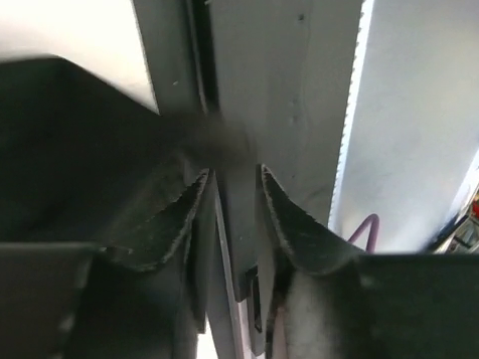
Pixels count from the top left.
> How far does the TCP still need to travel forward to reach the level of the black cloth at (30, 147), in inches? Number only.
0.8
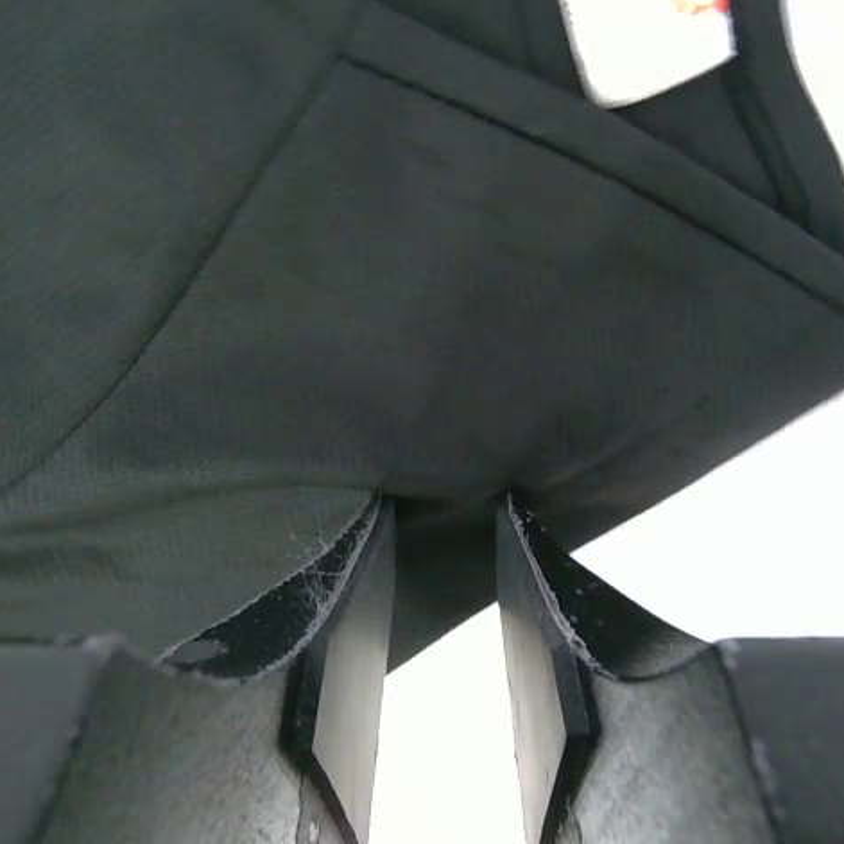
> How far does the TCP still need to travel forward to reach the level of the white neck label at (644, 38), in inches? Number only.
1.9
